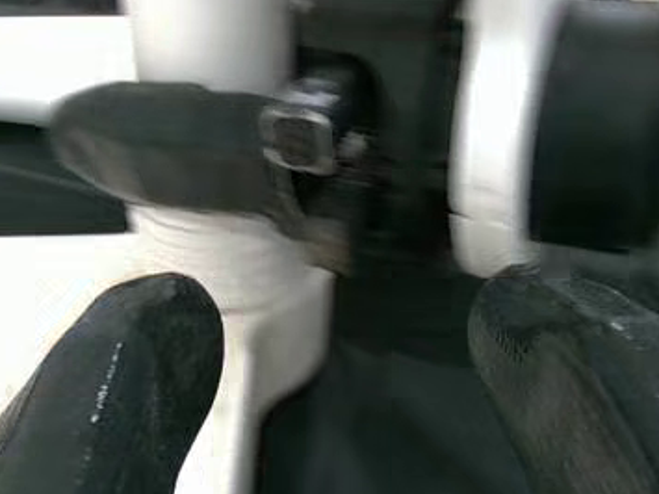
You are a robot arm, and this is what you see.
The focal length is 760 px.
What's the z-distance of point (502, 182) from the camera in metres?
Answer: 0.126 metres.
Camera distance of point (357, 151) in metres?
Answer: 0.136 metres.
What's the depth to point (236, 422) in metres?
Answer: 0.178 metres.
From the camera, how far is point (526, 240) in metres?
Answer: 0.130 metres.
